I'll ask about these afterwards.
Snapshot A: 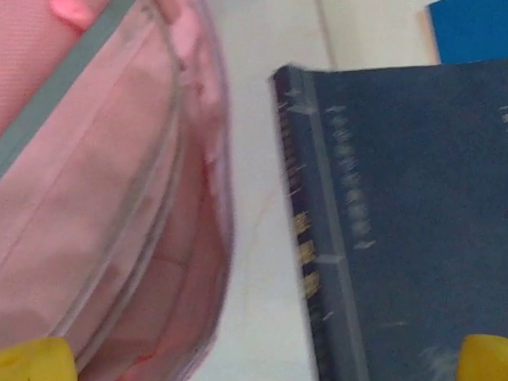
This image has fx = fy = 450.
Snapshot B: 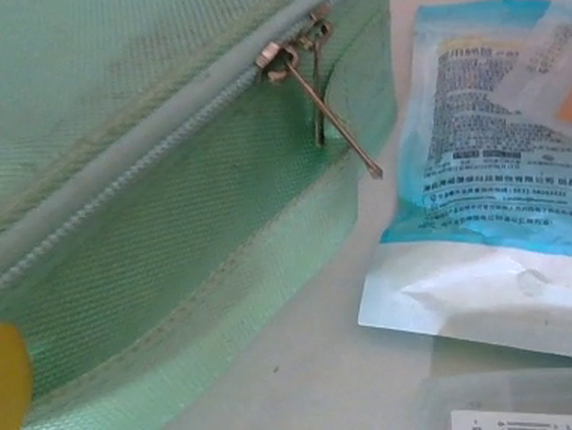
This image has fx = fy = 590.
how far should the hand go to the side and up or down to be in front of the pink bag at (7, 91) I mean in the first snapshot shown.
left 0.106 m and up 0.030 m
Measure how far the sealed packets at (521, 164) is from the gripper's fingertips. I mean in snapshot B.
0.117 m
